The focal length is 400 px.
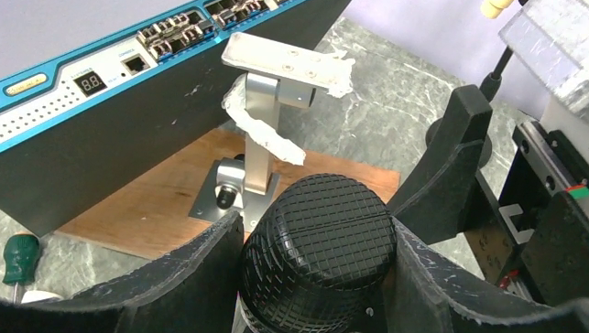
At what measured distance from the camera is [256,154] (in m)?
0.440

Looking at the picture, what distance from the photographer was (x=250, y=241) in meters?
0.125

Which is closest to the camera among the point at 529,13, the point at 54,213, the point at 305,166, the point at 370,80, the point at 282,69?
the point at 529,13

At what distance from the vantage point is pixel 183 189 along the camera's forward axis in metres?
0.562

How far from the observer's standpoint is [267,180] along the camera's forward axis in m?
0.492

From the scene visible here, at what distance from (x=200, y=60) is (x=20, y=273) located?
342 mm

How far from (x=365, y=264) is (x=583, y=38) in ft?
0.273

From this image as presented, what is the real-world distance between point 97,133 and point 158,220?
0.216 meters

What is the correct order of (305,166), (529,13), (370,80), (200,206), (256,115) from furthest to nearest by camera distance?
(370,80) > (305,166) > (200,206) > (256,115) > (529,13)

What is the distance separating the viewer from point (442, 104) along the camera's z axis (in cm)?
69.8

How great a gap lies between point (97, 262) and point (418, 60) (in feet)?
2.106

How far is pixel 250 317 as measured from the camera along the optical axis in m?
0.132

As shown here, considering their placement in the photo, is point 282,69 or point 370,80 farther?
point 370,80

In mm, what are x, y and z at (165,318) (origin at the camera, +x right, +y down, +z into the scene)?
(-24, 29, 77)

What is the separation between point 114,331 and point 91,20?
72.1cm

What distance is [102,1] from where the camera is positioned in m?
0.661

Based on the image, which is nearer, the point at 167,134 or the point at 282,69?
the point at 282,69

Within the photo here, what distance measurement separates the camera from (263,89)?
355 millimetres

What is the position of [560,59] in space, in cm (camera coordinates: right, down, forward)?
(7.3, -3.0, 10.2)

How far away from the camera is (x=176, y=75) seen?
348mm

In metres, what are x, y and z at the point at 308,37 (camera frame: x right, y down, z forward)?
(0.019, -0.171, 0.529)

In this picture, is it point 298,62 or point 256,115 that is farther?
point 256,115
